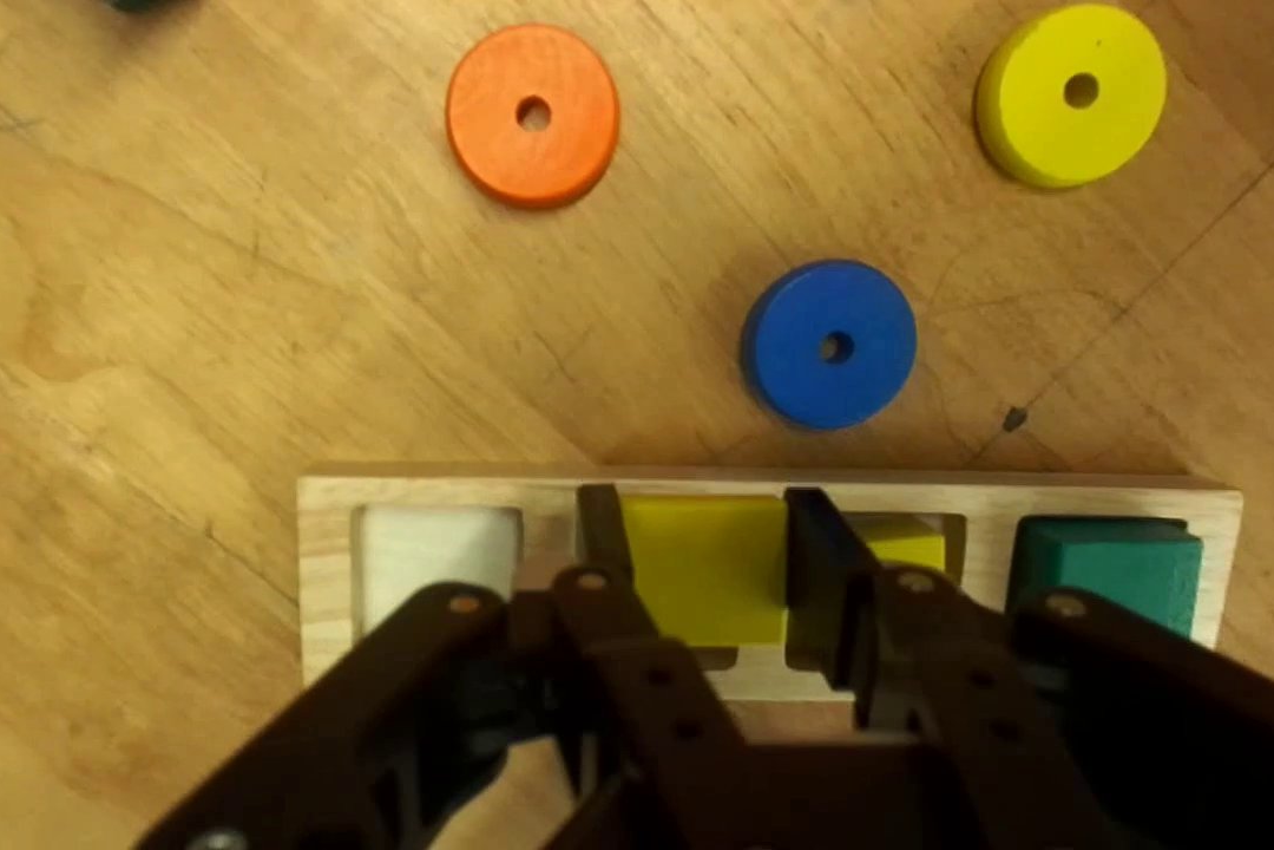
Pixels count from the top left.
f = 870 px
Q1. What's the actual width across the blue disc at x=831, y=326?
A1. 3.7 centimeters

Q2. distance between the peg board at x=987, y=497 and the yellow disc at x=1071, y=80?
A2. 9.1 centimeters

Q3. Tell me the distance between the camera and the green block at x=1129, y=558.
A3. 18.5 centimeters

